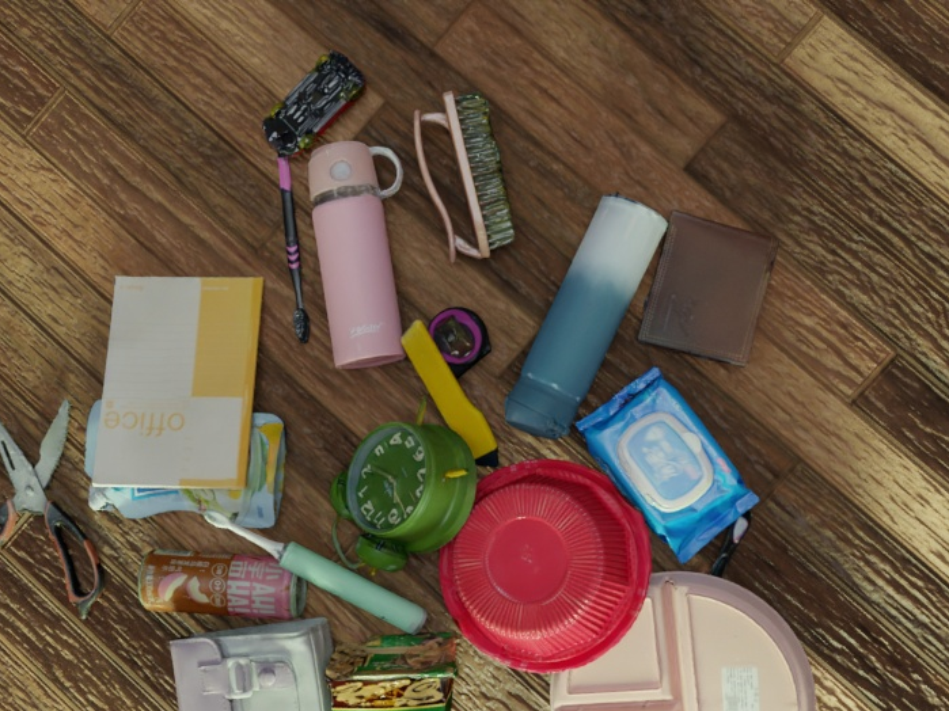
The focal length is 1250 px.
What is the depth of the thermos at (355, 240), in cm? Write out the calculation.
Edge pixels: (354, 140), (357, 368)
Physical size parallel to the image plane ≈ 20.7 cm
Size in the image = √((357 − 354)² + (368 − 140)²) = 228 px
Distance = focal length × physical size ÷ size in the image = 1250 × 20.7 ÷ 228 = 113.5 cm
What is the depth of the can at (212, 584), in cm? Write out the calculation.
Edge pixels: (139, 579), (306, 590)
Physical size parallel to the image plane ≈ 15.4 cm
Size in the image = √((306 − 139)² + (590 − 579)²) = 167 px
Distance = focal length × physical size ÷ size in the image = 1250 × 15.4 ÷ 167 = 115.3 cm
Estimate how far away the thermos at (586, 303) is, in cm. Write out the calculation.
Edge pixels: (641, 203), (530, 434)
Physical size parallel to the image plane ≈ 22.7 cm
Size in the image = √((641 − 530)² + (434 − 203)²) = 256 px
Distance = focal length × physical size ÷ size in the image = 1250 × 22.7 ÷ 256 = 110.8 cm
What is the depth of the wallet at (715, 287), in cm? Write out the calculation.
Edge pixels: (724, 224), (691, 354)
Physical size parallel to the image plane ≈ 11.9 cm
Size in the image = √((724 − 691)² + (354 − 224)²) = 134 px
Distance = focal length × physical size ÷ size in the image = 1250 × 11.9 ÷ 134 = 111.0 cm
